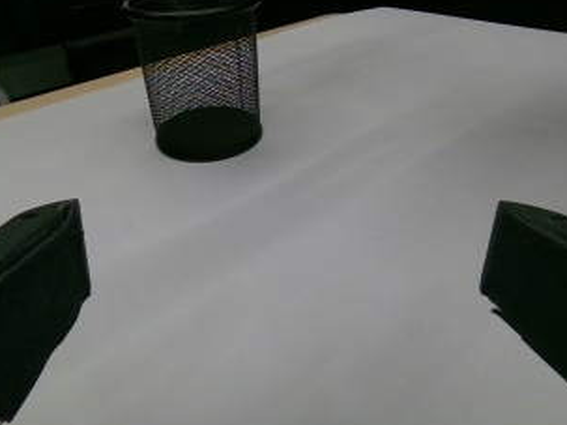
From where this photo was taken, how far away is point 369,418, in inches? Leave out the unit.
6
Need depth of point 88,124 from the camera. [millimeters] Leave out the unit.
343
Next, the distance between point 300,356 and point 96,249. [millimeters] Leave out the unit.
127
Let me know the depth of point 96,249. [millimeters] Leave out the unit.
217
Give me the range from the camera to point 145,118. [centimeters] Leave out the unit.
35
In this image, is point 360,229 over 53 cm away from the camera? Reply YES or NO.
NO
